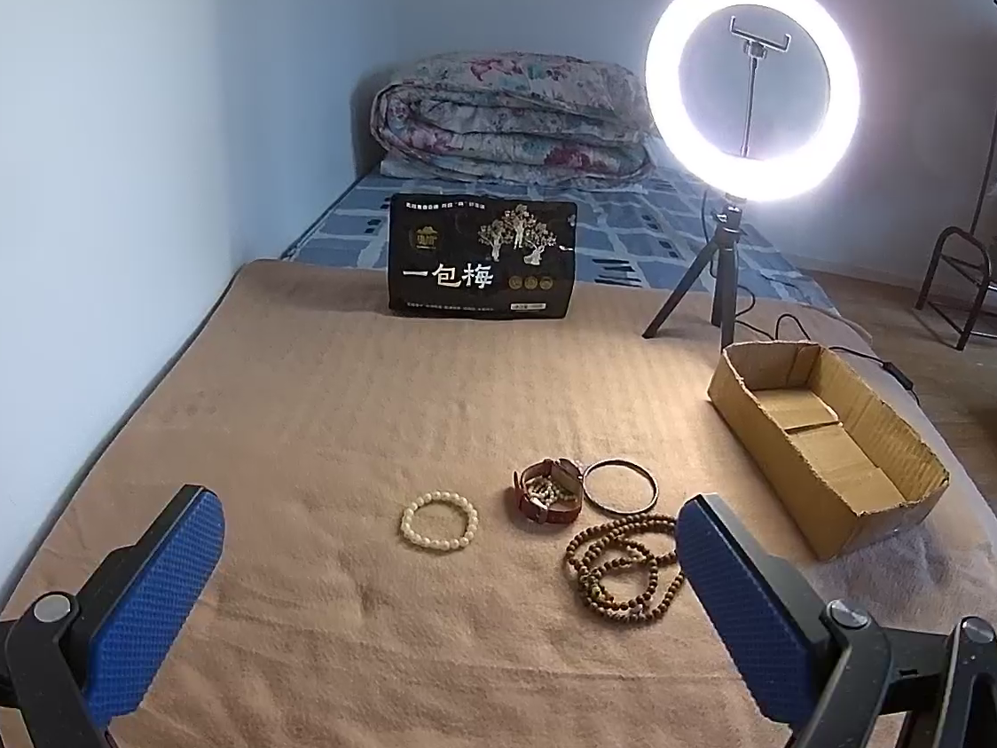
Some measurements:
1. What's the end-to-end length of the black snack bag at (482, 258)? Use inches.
9.3 inches
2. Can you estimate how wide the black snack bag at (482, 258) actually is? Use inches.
6.0 inches
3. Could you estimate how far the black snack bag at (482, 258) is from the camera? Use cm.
67.2 centimeters
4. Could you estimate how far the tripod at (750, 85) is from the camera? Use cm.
48.1 centimeters
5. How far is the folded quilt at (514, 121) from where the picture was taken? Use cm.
124.8 centimeters
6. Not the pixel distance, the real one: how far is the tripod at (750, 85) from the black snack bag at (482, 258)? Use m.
0.386 meters
